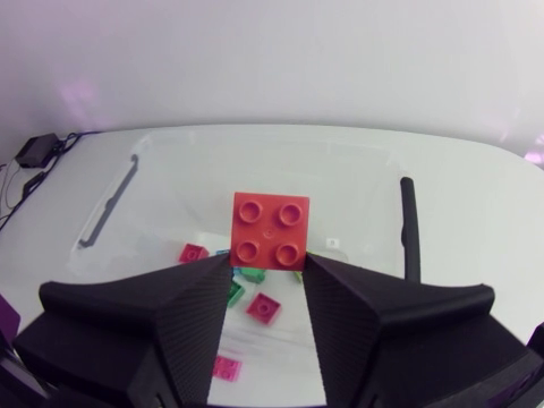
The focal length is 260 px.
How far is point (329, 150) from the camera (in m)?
0.227
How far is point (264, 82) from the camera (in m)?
0.479
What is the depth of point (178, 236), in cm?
34.4
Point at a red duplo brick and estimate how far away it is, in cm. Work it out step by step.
Location: (271, 230)
Edge pixels: (231, 229), (308, 234)
Span in pixels = sqrt((308 - 231)**2 + (234 - 229)**2) = 77 px
Physical span ~ 3.1 cm
Distance = focal length * physical span / span in pixels = 260 * 3.1 / 77 = 10.5 cm
